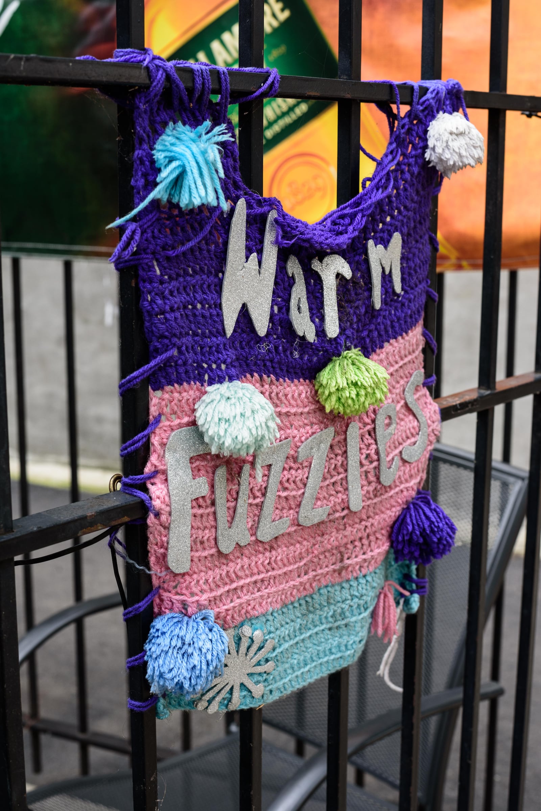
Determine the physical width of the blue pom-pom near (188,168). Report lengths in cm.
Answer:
Approximately 7.7cm
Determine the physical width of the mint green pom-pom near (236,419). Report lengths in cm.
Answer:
Approximately 6.6cm
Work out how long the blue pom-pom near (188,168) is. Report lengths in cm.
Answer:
Approximately 12.1cm
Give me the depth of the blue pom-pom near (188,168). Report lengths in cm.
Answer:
Approximately 102.4cm
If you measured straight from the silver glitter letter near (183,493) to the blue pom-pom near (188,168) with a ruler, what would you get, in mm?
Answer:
Approximately 283mm
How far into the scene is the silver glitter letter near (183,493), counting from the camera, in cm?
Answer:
Approximately 110.7cm
